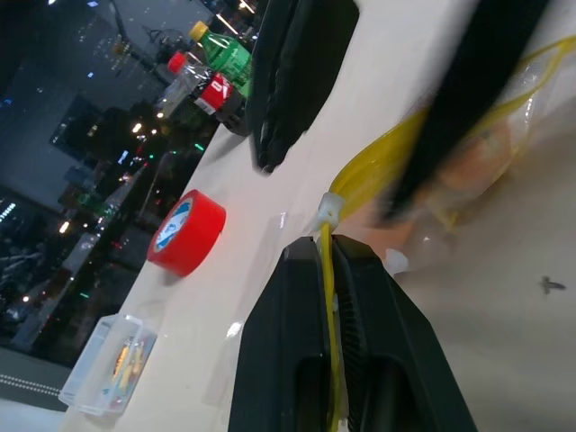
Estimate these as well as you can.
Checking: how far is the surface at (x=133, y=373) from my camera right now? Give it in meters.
0.393
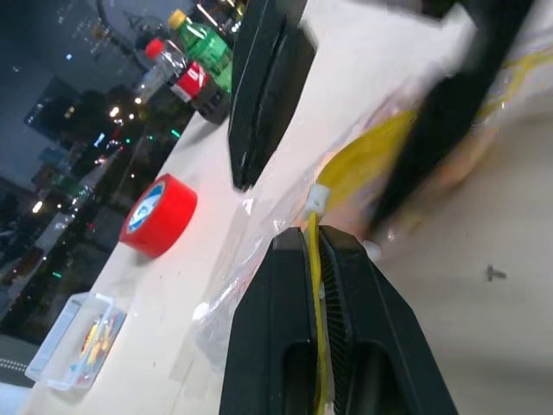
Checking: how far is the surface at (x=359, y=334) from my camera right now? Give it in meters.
0.060
